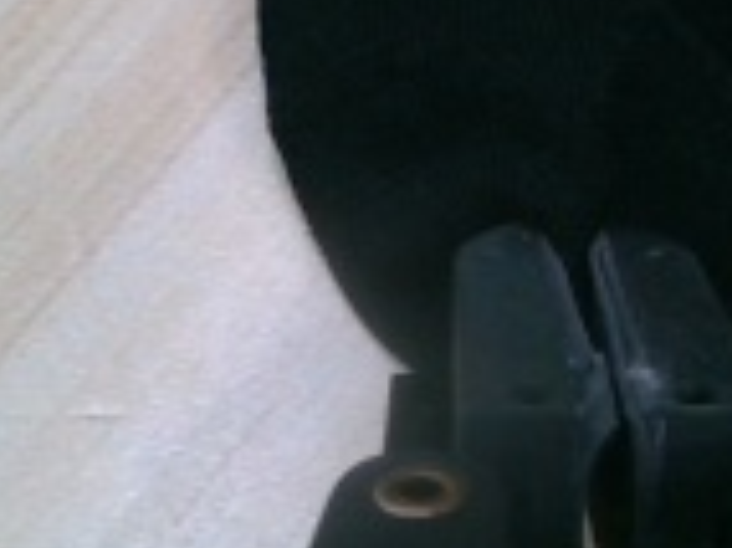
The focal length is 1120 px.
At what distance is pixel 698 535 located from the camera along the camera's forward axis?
74mm

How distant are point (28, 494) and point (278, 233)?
0.036 metres

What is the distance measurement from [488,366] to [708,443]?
16 millimetres

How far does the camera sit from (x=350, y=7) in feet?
0.382

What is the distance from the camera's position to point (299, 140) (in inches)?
4.47

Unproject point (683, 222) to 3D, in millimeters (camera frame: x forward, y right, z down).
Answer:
(102, 30, -5)

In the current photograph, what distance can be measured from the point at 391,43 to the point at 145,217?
0.033 m

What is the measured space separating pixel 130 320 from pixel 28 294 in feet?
0.037

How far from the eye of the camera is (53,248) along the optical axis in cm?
12.3

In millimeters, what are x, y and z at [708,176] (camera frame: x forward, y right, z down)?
(105, 33, -9)

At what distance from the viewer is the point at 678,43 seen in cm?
11.3

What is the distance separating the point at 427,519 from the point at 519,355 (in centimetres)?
1.7

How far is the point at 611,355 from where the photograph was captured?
0.275ft

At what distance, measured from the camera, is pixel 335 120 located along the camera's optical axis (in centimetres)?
10.9

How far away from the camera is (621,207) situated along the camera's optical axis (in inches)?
4.06

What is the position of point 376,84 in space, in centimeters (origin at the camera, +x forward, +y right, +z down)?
(11.1, 0.1, -1.9)

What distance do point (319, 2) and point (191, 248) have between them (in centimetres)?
3.0

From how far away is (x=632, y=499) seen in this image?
7.5cm
